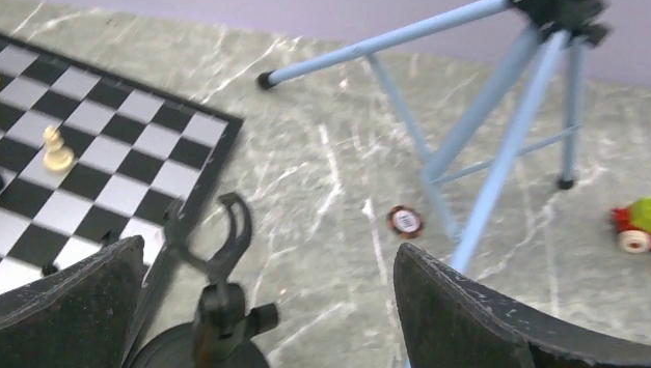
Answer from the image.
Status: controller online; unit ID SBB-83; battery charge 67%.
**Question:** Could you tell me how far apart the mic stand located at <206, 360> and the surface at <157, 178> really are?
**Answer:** 22.4 cm.

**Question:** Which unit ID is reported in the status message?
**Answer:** The reported unit ID is SBB-83.

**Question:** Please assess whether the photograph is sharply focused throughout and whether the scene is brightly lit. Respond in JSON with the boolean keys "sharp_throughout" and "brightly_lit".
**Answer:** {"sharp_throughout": false, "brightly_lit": true}

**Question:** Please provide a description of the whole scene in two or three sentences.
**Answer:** Two dark gripper fingers extend into the view from the bottom, above a grey surface with pale, marble-like veining. A black-and-white checkered board with a cream-coloured playing piece lies on the left, near a black stand with a forked top. A light blue tripod-like stand rises on the right, with a small round disc near its legs and a partly visible red and green object at the right edge.

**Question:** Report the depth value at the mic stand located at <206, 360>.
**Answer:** 23.0 cm.

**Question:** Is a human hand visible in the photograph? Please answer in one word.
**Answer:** No

